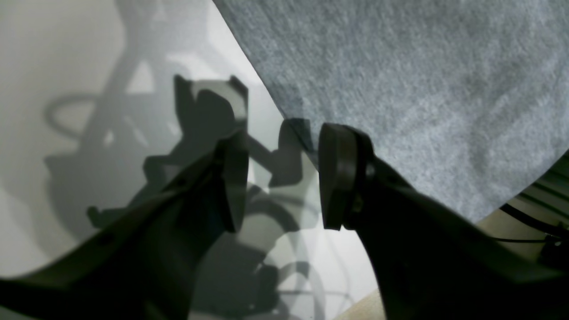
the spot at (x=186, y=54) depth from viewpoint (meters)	0.128
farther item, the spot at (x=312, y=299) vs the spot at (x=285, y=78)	spot at (x=312, y=299)
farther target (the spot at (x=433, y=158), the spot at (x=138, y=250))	spot at (x=433, y=158)
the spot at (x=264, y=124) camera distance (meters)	0.148
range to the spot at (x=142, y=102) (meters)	0.134
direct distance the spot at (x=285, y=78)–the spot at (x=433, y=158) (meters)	0.127
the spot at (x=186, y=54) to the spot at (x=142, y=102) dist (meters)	0.037
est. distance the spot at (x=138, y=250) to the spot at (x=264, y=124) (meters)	0.104
